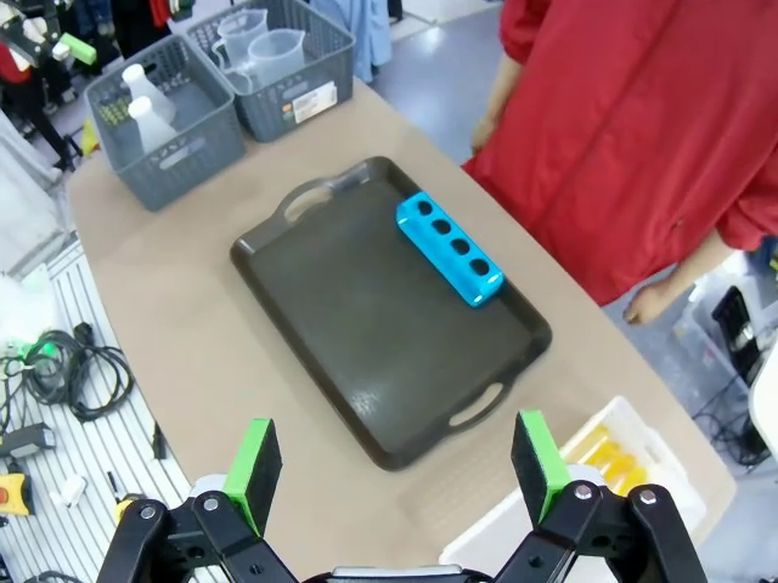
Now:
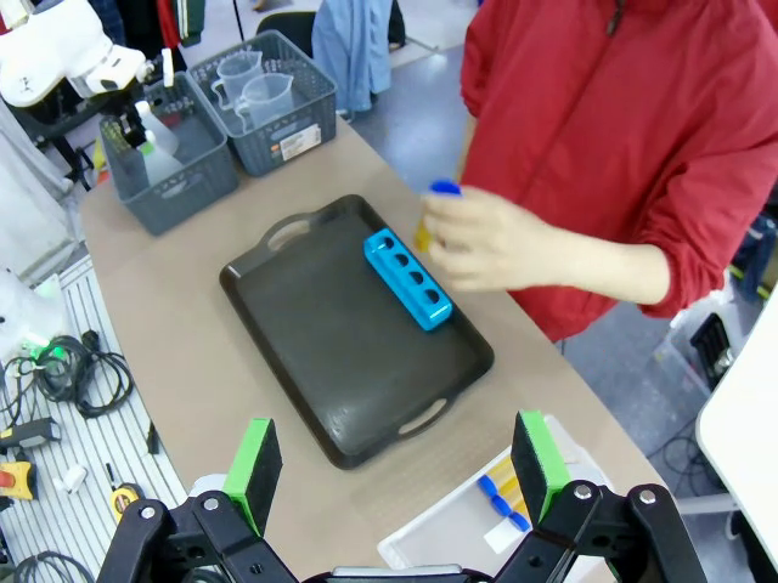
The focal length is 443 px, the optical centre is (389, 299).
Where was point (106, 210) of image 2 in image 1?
[96, 188]
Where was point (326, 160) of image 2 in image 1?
[343, 122]
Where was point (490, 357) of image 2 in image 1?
[547, 335]
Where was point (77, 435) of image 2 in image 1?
[73, 441]
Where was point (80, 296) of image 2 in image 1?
[71, 286]
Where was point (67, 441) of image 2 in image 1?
[63, 449]
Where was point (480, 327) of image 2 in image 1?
[531, 300]
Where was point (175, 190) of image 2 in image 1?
[175, 157]
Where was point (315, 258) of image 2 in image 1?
[339, 228]
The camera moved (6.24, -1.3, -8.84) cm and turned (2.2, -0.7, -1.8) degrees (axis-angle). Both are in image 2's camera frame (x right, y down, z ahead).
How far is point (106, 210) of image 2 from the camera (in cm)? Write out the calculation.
In image 1: (96, 188)
Lens distortion: too large to triangulate
Depth ≈ 79.6 cm
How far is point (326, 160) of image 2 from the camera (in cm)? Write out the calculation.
In image 1: (343, 122)
Lens distortion: too large to triangulate
Depth ≈ 83.6 cm
